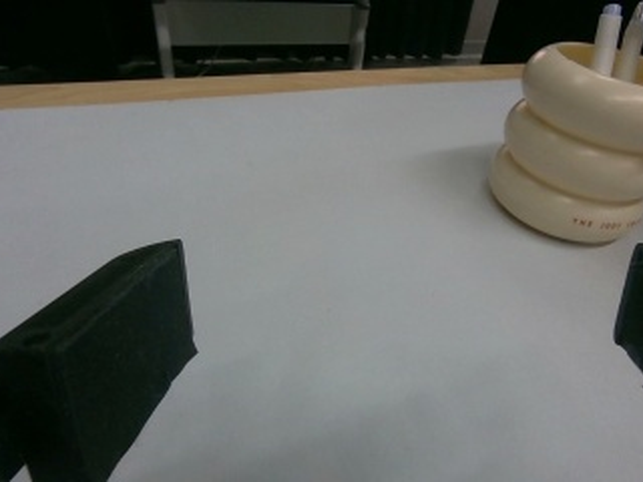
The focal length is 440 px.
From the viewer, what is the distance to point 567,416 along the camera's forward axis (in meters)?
0.174

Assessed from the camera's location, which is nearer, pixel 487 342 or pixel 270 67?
pixel 487 342

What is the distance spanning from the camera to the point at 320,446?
160 mm

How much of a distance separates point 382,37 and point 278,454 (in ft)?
8.251

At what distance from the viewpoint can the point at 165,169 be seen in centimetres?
29.1

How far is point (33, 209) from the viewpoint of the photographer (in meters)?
0.251

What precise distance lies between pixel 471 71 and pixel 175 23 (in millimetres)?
1284

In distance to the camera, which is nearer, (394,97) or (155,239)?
(155,239)

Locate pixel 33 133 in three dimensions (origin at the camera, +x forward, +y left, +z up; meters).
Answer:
(0.312, 0.193, 0.073)

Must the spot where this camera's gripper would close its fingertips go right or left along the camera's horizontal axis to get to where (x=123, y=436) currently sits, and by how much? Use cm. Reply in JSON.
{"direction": "left", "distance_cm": 5.0}

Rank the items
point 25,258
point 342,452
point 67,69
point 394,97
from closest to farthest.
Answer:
point 342,452 → point 25,258 → point 394,97 → point 67,69

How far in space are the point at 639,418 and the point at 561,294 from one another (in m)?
0.072

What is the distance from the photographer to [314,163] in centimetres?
31.3

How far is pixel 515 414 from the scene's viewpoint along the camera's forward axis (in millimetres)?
173

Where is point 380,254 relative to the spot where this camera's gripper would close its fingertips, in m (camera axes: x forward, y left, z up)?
(0.132, -0.014, 0.000)

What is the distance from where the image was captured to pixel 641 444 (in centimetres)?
16.6

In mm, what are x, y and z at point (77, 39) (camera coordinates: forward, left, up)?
(1562, 828, 689)

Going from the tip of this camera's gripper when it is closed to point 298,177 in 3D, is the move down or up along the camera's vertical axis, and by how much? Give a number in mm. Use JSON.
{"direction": "up", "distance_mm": 50}

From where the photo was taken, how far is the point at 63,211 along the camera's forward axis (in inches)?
9.92

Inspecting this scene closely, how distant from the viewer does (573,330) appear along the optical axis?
0.690 ft

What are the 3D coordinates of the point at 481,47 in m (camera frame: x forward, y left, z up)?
(2.725, -1.030, 1.251)

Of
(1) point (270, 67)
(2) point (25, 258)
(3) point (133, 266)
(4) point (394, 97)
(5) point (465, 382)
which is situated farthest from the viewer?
(1) point (270, 67)

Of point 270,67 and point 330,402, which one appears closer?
point 330,402

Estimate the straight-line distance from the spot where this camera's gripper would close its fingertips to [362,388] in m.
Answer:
0.086

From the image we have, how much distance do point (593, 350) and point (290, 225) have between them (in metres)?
0.172

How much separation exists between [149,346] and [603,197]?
0.826ft

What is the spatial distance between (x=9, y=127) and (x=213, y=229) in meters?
0.180
